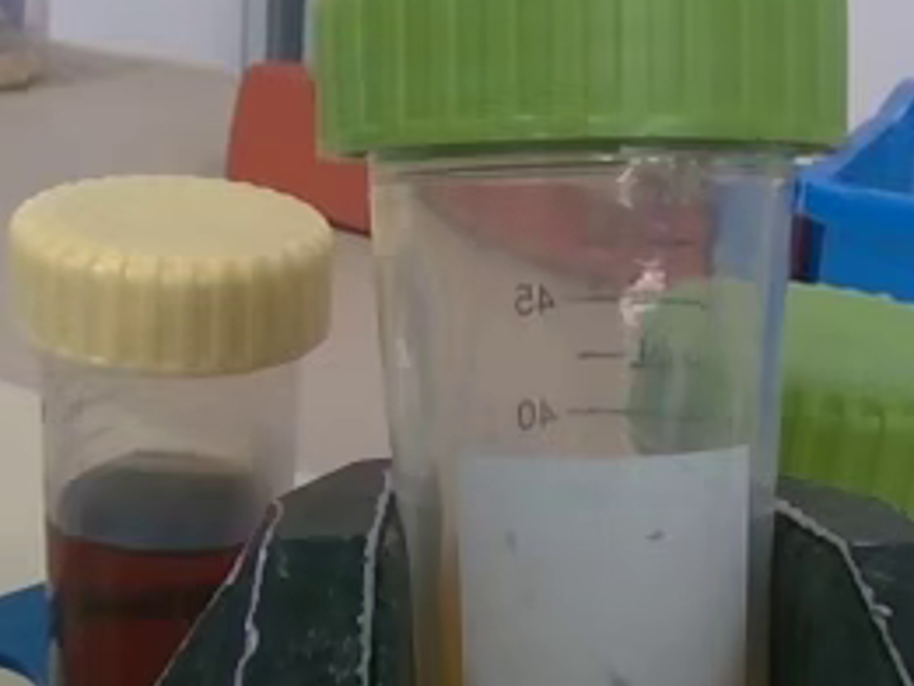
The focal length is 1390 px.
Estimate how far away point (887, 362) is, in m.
0.121
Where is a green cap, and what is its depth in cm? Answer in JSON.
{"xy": [583, 29], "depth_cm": 7.3}
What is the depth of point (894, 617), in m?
0.074
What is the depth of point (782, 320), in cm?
8.5
